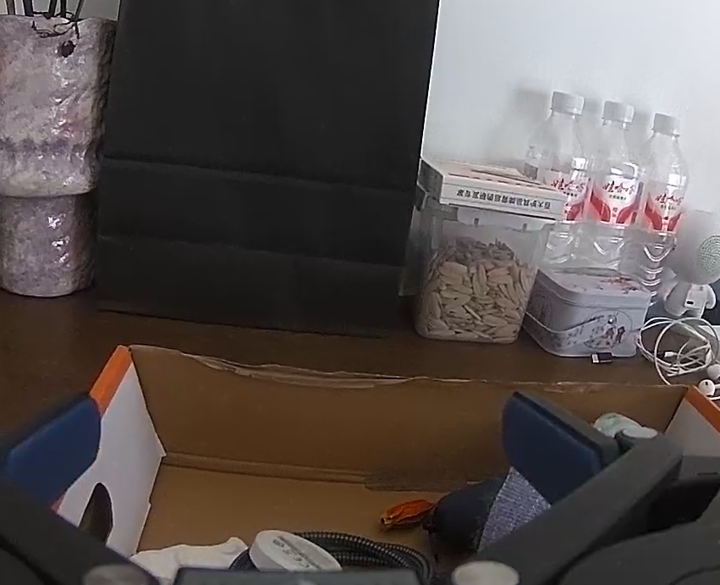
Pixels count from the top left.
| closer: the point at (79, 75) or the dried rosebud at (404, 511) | The dried rosebud at (404, 511) |
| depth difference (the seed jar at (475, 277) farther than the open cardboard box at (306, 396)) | 20.6 cm |
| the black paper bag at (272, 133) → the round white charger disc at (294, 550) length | 32.7 cm |
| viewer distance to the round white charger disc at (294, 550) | 24.7 cm |
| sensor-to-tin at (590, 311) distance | 53.4 cm |
